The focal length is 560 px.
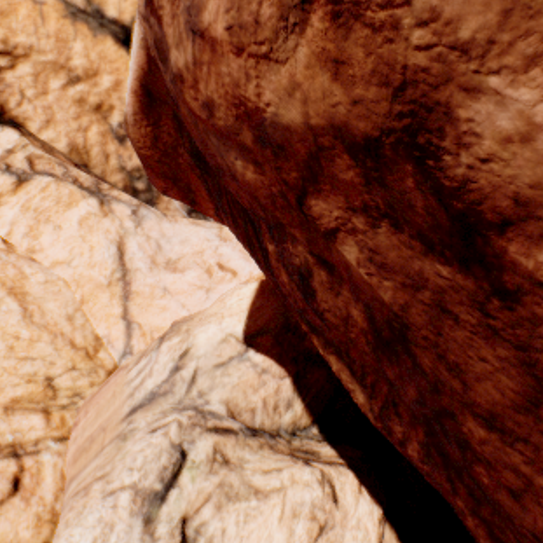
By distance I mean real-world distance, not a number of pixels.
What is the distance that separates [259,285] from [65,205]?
8664mm

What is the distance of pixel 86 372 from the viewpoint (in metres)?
17.1

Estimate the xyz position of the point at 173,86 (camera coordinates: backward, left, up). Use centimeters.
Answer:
(-400, 71, 137)

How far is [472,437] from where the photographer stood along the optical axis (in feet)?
11.0

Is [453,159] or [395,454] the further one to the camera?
[395,454]

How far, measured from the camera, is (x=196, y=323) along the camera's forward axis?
1420cm

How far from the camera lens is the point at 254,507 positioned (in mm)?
11716

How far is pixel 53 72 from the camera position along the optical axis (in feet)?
71.8

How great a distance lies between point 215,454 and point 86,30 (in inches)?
729

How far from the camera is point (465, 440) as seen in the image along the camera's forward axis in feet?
11.4

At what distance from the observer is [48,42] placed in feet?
71.4

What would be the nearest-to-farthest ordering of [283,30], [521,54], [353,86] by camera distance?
1. [521,54]
2. [353,86]
3. [283,30]

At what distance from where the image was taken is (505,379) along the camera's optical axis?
266cm

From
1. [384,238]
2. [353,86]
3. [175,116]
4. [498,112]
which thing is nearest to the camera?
[498,112]

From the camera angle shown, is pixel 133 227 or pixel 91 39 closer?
pixel 133 227

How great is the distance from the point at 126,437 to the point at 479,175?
11.6 metres

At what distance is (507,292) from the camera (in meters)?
2.31

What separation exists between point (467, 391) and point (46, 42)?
2330cm

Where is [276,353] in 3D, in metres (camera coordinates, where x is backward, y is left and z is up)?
(-13.56, -0.17, -1.83)

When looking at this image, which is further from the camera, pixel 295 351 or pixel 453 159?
pixel 295 351

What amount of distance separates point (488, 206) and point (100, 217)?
18378 millimetres

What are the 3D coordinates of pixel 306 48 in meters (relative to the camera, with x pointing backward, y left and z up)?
(-2.36, -0.16, 1.00)

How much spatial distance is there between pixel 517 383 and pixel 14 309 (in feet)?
54.7
